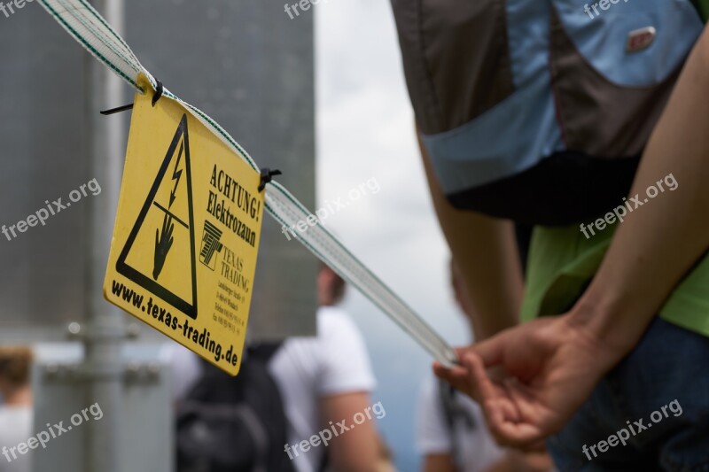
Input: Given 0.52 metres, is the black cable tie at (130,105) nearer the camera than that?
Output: No.
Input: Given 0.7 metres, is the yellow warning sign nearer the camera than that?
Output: No.
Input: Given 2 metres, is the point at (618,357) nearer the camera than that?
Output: Yes.
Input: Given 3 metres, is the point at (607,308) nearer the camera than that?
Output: Yes.
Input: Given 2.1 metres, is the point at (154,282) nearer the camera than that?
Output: Yes.
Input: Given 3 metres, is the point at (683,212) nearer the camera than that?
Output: Yes.
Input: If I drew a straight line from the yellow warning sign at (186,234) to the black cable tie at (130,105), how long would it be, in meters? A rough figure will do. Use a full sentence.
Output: The 3D distance between the yellow warning sign at (186,234) and the black cable tie at (130,105) comes to 0.1 metres.
